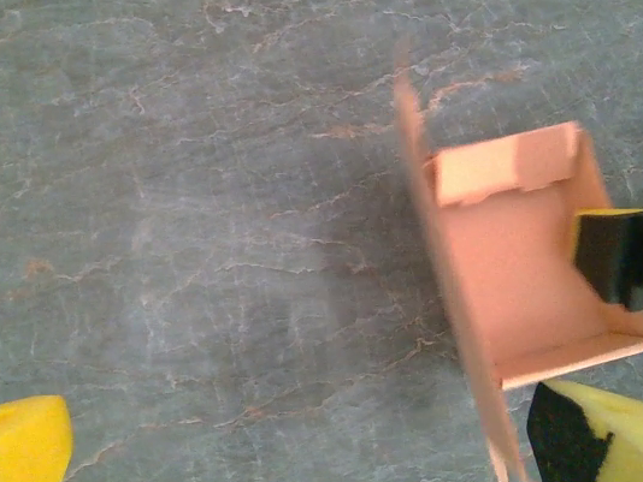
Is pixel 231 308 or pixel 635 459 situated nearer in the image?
pixel 635 459

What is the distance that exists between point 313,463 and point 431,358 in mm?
107

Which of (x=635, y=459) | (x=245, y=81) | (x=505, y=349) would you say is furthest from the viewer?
(x=245, y=81)

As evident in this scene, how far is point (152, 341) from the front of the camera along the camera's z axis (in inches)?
12.47

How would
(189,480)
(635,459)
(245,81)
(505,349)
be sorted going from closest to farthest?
(635,459)
(189,480)
(505,349)
(245,81)

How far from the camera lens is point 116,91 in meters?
0.341

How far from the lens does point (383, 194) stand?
35.2 cm

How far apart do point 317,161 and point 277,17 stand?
122mm

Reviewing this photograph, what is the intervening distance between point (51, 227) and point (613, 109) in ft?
1.428

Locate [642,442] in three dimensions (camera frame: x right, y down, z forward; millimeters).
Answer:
(47, 30, 73)

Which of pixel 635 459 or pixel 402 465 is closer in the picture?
pixel 635 459

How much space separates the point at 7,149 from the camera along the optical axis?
12.82 inches

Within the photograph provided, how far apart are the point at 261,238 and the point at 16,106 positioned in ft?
0.679

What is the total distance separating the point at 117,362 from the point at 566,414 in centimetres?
29.2

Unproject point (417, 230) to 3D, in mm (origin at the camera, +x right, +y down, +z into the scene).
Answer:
(69, -8, 350)

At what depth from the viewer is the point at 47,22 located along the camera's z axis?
0.344 metres

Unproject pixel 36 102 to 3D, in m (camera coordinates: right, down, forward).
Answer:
(-0.210, -0.102, 0.333)

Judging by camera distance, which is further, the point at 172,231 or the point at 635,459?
the point at 172,231

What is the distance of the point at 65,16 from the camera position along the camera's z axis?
0.346 m

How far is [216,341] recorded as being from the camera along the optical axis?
0.322 meters

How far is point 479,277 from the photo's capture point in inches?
13.32

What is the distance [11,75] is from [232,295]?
9.23 inches

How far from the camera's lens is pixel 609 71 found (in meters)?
0.389
